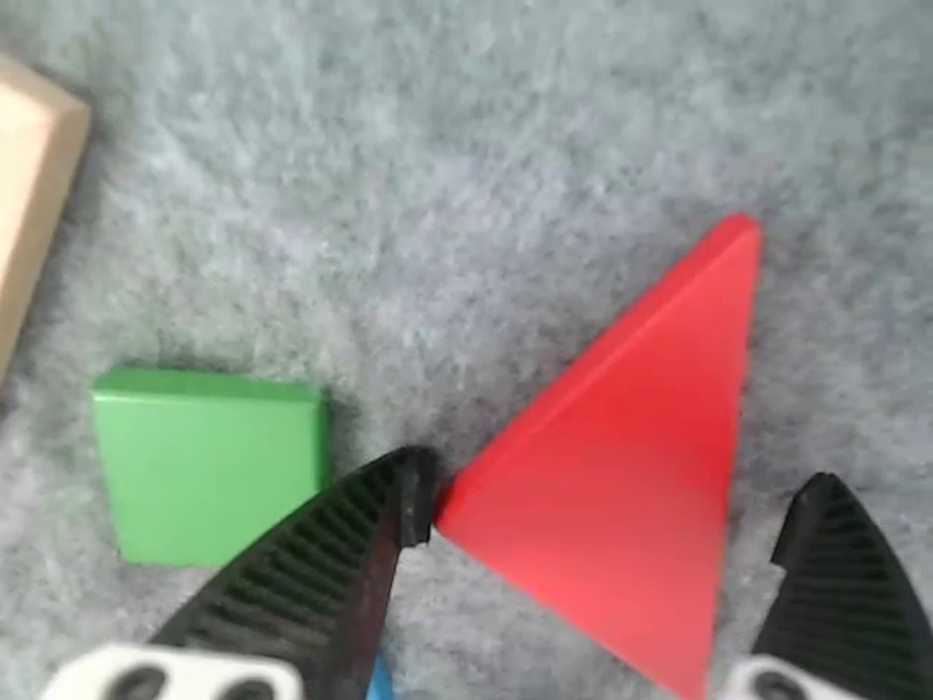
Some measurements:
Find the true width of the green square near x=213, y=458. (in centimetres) 3.7 cm
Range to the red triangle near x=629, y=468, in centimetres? 10.9 cm
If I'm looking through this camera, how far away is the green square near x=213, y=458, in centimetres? 10.7 cm
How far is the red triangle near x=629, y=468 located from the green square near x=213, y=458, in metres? 0.068 m
